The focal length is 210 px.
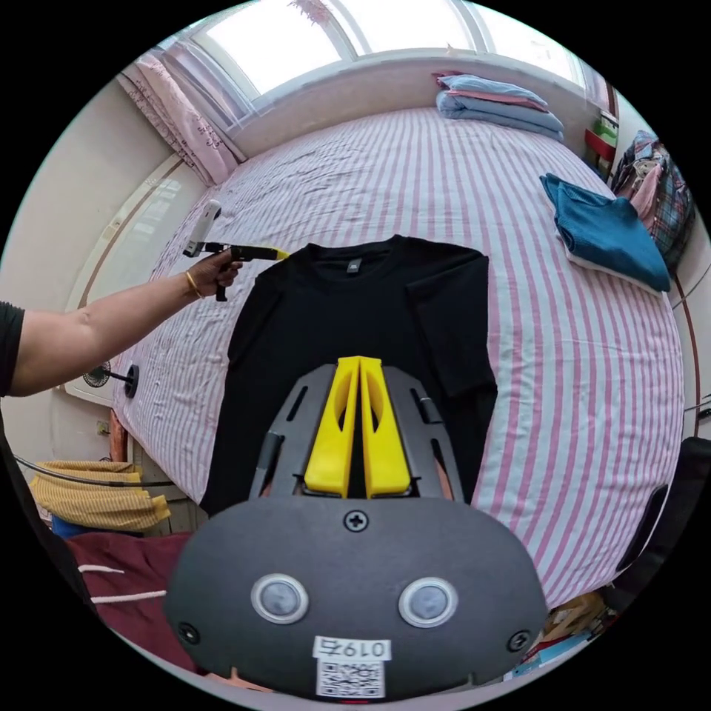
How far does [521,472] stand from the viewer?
0.889 feet

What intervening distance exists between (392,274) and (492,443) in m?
0.41

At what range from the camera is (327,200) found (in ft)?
2.13

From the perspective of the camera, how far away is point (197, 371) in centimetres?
63.7

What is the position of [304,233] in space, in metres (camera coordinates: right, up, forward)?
(-0.188, 0.439, 0.629)

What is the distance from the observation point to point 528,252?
0.36m

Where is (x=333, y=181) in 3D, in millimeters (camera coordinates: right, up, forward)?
(-107, 752, 681)

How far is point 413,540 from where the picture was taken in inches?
1.56

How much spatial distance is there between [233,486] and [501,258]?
890 millimetres

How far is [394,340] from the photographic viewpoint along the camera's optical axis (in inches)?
16.42

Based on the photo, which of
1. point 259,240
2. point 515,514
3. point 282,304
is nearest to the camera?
point 515,514

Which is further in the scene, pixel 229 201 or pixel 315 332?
pixel 229 201

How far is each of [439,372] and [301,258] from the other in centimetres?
49.8

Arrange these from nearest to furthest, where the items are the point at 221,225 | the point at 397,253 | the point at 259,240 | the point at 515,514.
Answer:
the point at 515,514
the point at 397,253
the point at 259,240
the point at 221,225

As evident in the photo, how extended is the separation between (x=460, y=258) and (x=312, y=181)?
82.0 cm

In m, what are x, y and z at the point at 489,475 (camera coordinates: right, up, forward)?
(0.233, -0.203, 0.292)

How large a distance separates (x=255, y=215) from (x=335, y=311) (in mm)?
855

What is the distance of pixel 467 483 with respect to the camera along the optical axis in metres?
0.29

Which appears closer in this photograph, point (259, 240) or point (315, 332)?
point (315, 332)

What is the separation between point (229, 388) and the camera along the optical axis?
0.53m

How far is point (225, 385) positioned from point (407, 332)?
0.53 m

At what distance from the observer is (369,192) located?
1.920ft
